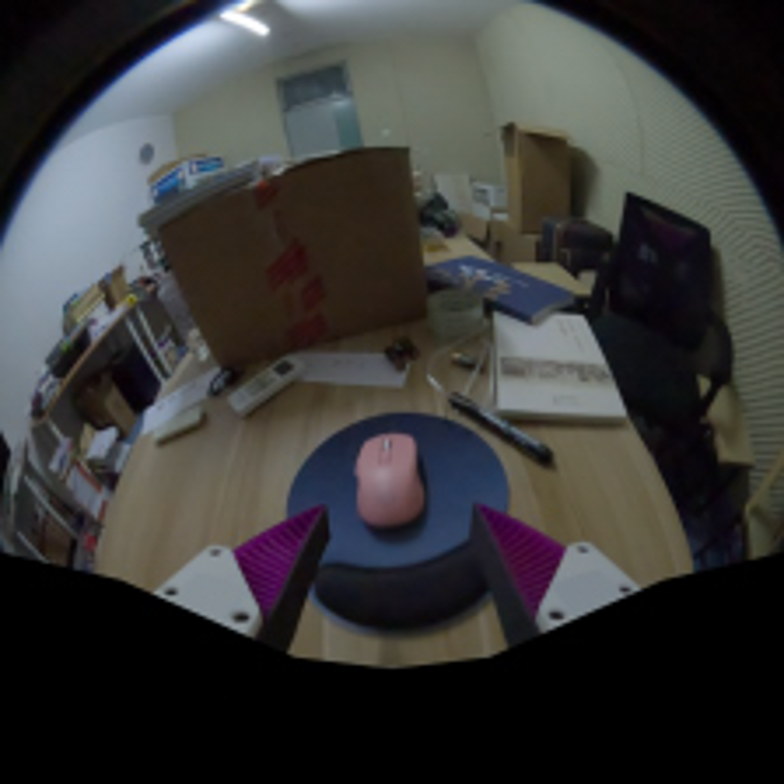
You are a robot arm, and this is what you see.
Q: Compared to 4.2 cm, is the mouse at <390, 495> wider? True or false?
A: True.
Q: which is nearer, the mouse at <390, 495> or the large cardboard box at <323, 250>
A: mouse
